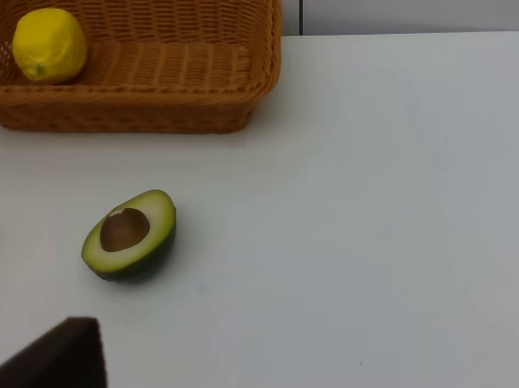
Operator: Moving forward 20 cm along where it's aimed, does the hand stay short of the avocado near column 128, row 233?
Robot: Yes
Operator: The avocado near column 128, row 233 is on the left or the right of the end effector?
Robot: Left, as far as I can tell.
